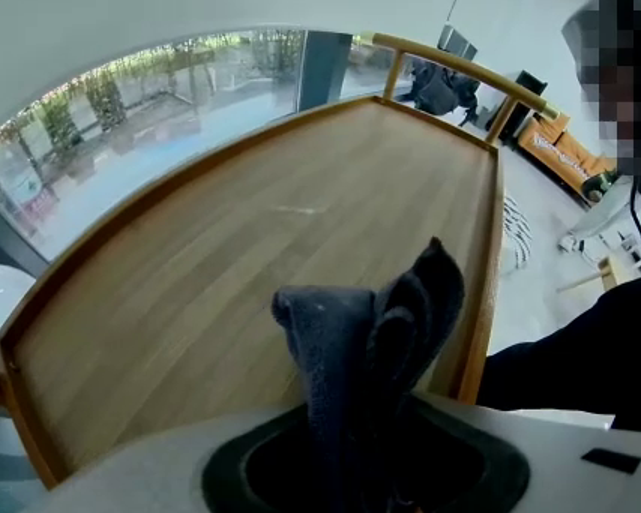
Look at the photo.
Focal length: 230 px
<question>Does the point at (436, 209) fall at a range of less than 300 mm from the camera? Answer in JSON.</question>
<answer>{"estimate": true}</answer>
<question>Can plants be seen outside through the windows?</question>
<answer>Yes, there is greenery outside.</answer>
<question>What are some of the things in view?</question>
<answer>There is a wooden tray-like surface with a raised rim and a handle, a dark bunched cloth, large windows, an orange sofa and part of a person dressed in dark clothing.</answer>
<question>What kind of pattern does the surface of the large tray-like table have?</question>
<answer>It has a wood-grain pattern with long plank-like bands.</answer>
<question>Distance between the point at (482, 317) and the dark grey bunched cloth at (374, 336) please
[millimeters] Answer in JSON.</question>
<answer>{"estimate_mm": 108}</answer>
